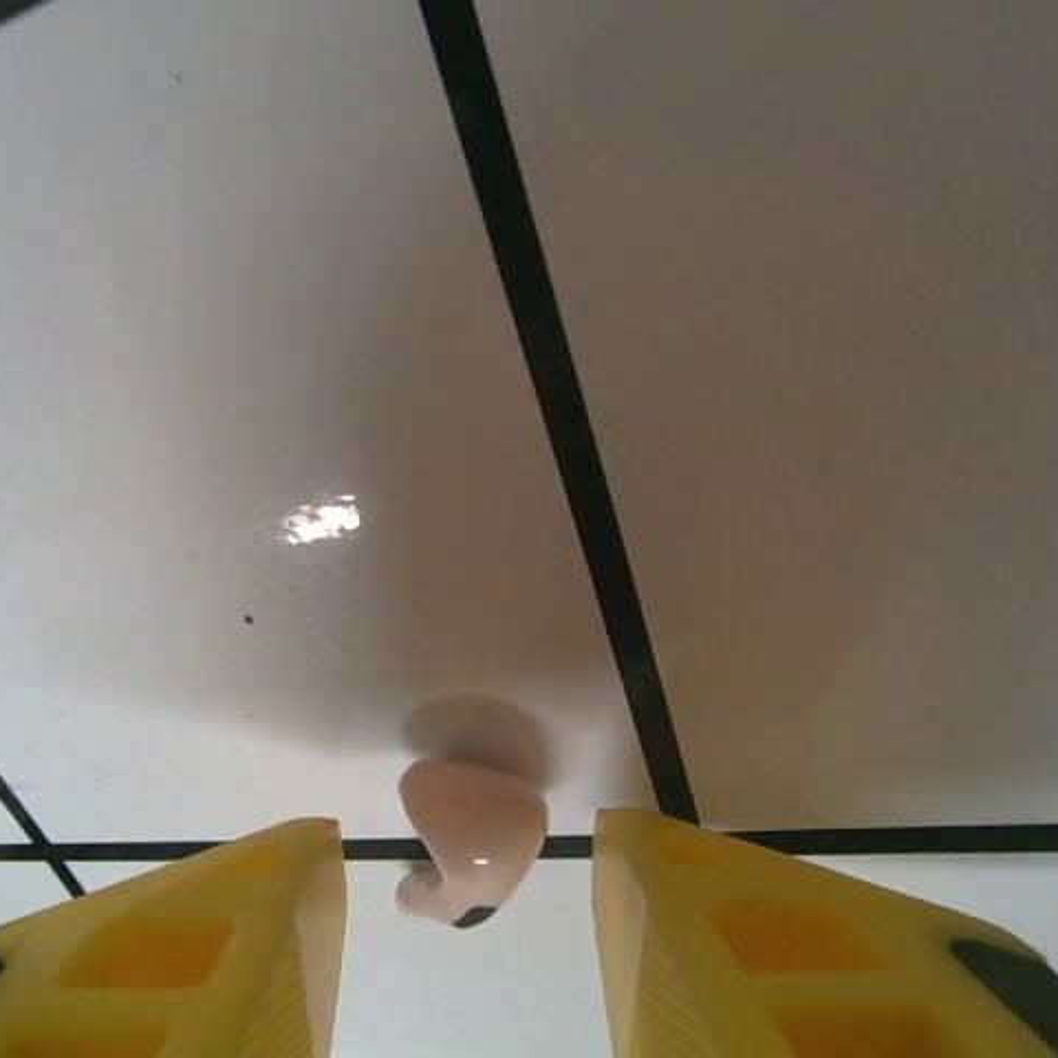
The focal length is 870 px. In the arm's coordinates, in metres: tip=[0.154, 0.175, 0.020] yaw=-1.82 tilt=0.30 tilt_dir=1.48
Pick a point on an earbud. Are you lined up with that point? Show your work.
Earbud: at (479, 816)
Spot straight below the gripper: (467, 856)
Error right in the picture ≈ 0.001 m
Error up in the picture ≈ 0.003 m
Picture right, in the arm's axes = (cos(yaw), sin(yaw)) = (cos(-1.82), sin(-1.82)) = (-0.247, -0.969)
Picture up, in the arm's axes = (-sin(yaw), cos(yaw)) = (0.969, -0.247)
Move = error right × picture right + error up × picture up = 0.001 × (-0.247, -0.969) + 0.003 × (0.969, -0.247) = (0.003, -0.002) m
Goal = tip + move = (0.154, 0.175) + (0.003, -0.002) = (0.157, 0.173) m
Distance to move = √(0.003² + (-0.002)²) = 0.004 m
Lined up (within 0.02 m)? 0.004 < 0.02, so yes
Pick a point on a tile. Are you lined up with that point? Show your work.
Tile: at (135, 373)
Spot straight below the gripper: (467, 856)
Error right in the picture ≈ -0.035 m
Error up in the picture ≈ 0.049 m
Picture right, in the arm's axes = (cos(yaw), sin(yaw)) = (cos(-1.82), sin(-1.82)) = (-0.247, -0.969)
Picture up, in the arm's axes = (-sin(yaw), cos(yaw)) = (0.969, -0.247)
Move = error right × picture right + error up × picture up = -0.035 × (-0.247, -0.969) + 0.049 × (0.969, -0.247) = (0.056, 0.022) m
Goal = tip + move = (0.154, 0.175) + (0.056, 0.022) = (0.210, 0.197) m
Distance to move = √(0.056² + 0.022²) = 0.060 m
Lined up (within 0.02 m)? 0.060 ≥ 0.02, so no
